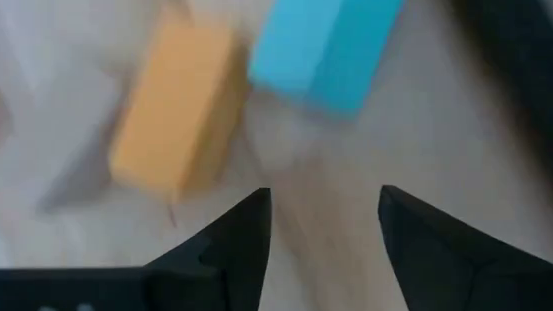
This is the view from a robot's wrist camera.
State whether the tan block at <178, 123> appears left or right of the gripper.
Left.
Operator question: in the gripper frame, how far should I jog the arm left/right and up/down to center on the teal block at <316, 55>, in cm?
0.4 cm left, 4.7 cm up.
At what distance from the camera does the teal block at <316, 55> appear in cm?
9.8 cm.
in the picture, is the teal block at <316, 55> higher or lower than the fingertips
Higher.
